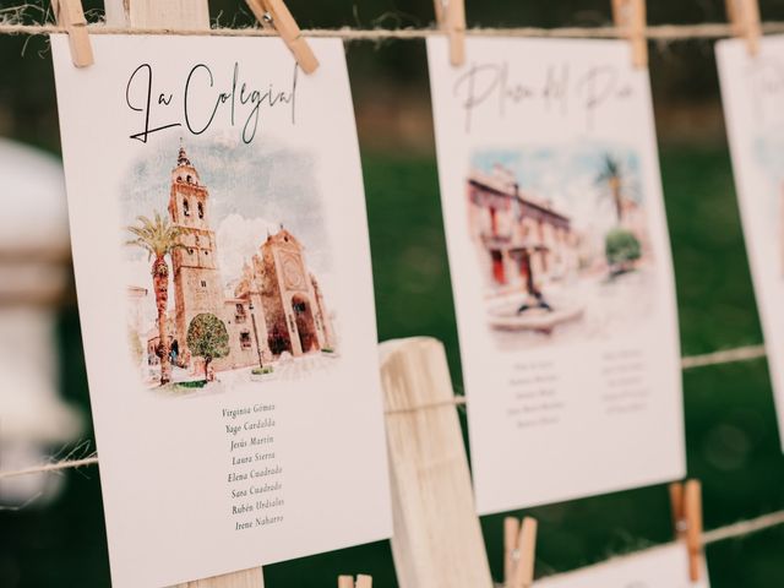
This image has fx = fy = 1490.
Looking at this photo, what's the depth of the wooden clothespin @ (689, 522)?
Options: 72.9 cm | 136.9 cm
72.9 cm
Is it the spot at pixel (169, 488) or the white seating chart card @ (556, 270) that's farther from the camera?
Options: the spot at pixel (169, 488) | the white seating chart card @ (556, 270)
the white seating chart card @ (556, 270)
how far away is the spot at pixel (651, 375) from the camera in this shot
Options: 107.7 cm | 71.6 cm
71.6 cm
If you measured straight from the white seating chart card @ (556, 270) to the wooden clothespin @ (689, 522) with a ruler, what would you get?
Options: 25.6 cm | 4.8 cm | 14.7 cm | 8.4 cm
14.7 cm
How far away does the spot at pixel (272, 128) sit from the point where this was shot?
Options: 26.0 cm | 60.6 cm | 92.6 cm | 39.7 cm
60.6 cm
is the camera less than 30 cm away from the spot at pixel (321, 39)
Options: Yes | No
No
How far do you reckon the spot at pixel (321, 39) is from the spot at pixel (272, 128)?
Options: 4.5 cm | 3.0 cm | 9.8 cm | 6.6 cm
4.5 cm
